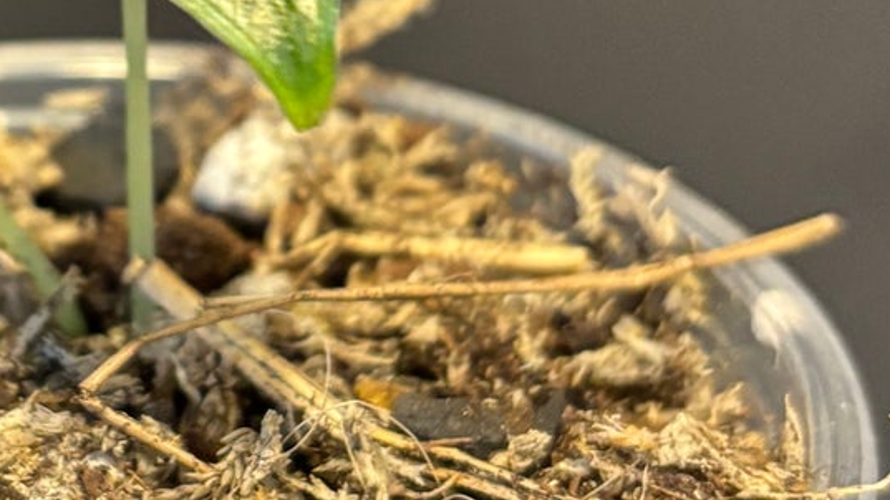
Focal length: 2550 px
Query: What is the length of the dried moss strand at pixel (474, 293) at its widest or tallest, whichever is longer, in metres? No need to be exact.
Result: It's 0.06 m long.
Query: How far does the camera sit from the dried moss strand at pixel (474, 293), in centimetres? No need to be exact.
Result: Somewhere near 18 cm.
